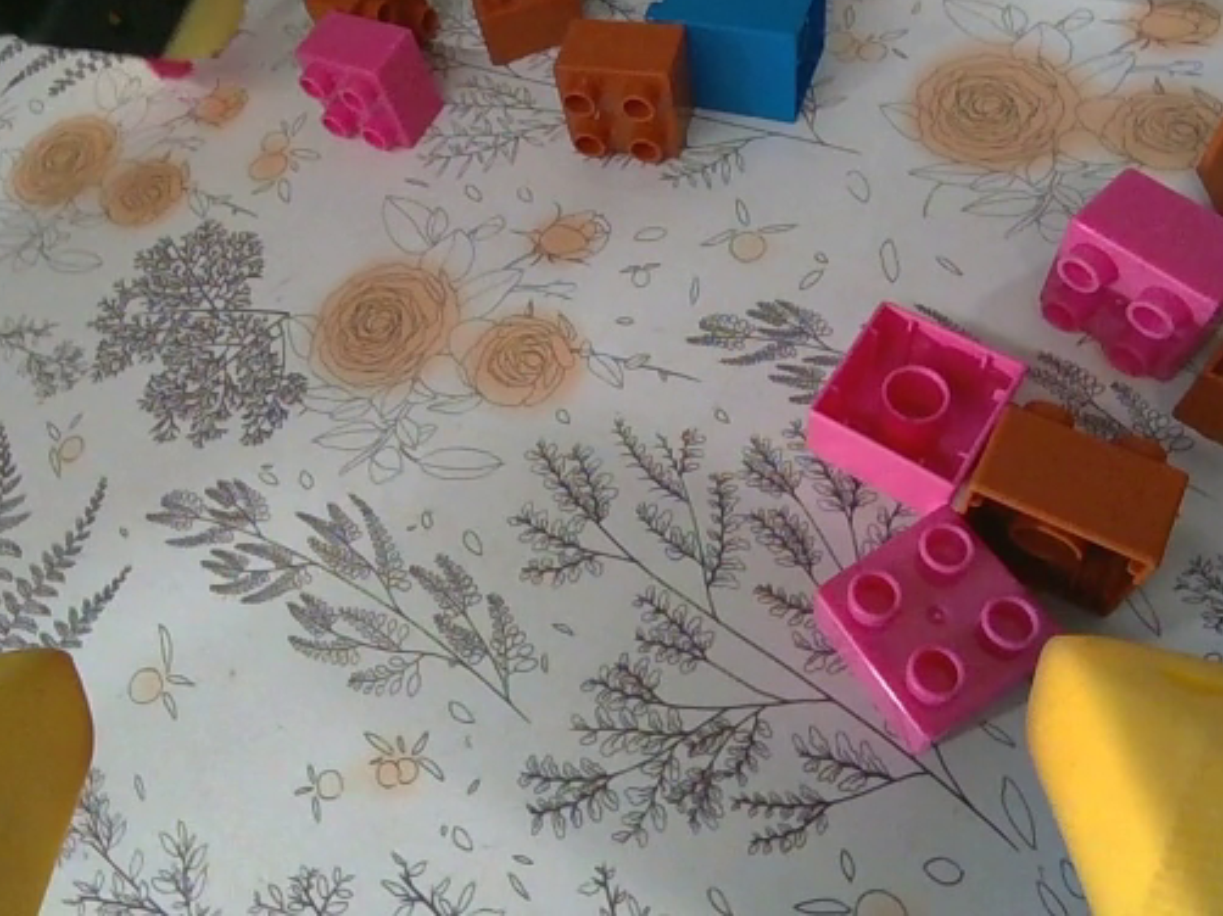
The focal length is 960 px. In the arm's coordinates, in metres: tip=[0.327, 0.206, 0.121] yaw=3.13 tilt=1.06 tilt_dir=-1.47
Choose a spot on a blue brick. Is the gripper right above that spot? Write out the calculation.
Blue brick: pixel (741, 25)
Going straight down, the gripper lands at: (671, 831)
Offset right in the image ≈ 0.038 m
Offset up in the image ≈ 0.178 m
Image right, in the arm's axes = (cos(yaw), sin(yaw)) = (cos(3.13), sin(3.13)) = (-1.000, 0.012)
Image up, in the arm's axes = (-sin(yaw), cos(yaw)) = (-0.012, -1.000)
Move = offset right * image right + offset up * image up = 0.038 * (-1.000, 0.012) + 0.178 * (-0.012, -1.000) = (-0.040, -0.178) m
Goal = tip + move = (0.327, 0.206) + (-0.040, -0.178) = (0.287, 0.028) m
Distance to move = sqrt((-0.040)^2 + (-0.178)^2) = 0.182 m
Lined up (within 0.02 m)? 0.182 >= 0.02, so no
